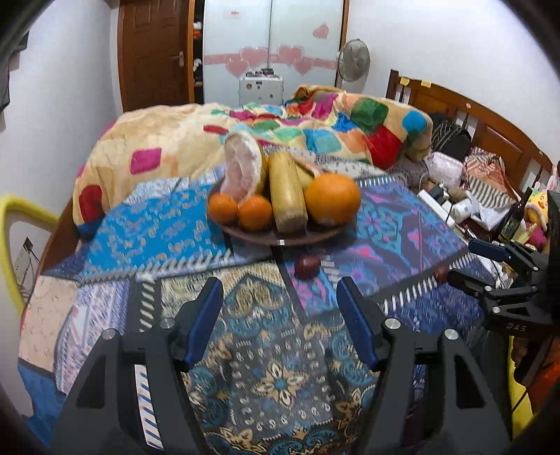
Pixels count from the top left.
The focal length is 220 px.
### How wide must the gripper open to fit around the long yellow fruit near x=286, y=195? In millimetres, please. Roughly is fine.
34 millimeters.

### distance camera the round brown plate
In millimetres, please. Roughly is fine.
224 millimeters.

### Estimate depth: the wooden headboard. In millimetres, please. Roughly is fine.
1006 millimeters.

